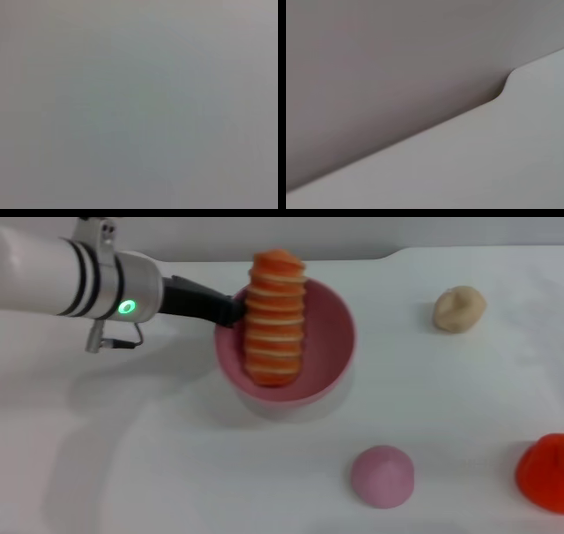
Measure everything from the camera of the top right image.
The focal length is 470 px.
Tell me the distance from the viewpoint to point 310,205. Give it in centimeters. No need to be exact.
Answer: 33 cm
distance from camera to point 315,38? Give it in centimeters. No need to be exact.
Answer: 30 cm
Could you tell me how far apart point 299,171 and point 315,38 really are? Give it in centimeters. No need to be exact.
Answer: 12 cm
How far is point 387,8 from where the picture was taken? Give it in centimeters. No need to be exact.
Answer: 32 cm
